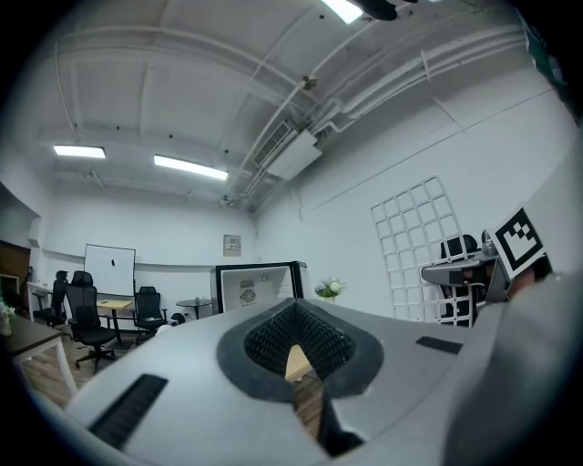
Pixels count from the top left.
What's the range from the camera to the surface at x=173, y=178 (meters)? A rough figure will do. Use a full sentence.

The estimated depth of the surface at x=173, y=178 from the camera is 2.3 m.

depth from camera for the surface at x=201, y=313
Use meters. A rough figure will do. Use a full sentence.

The camera sees the surface at x=201, y=313 at a depth of 2.3 m.

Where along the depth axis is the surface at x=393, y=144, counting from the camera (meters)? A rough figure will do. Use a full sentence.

Measured from the camera, the surface at x=393, y=144 is 1.4 m away.

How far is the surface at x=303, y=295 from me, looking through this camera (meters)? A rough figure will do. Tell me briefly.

The depth of the surface at x=303, y=295 is 0.7 m.

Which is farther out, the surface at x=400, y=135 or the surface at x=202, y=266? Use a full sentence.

Between the surface at x=400, y=135 and the surface at x=202, y=266, the one lying at greater depth is the surface at x=202, y=266.

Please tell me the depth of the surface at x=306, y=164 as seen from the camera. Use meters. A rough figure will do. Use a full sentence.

From the lens, the surface at x=306, y=164 is about 2.2 m away.

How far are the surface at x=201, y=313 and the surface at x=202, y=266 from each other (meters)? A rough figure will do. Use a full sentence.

Measured point to point, the surface at x=201, y=313 and the surface at x=202, y=266 are 1.0 m apart.

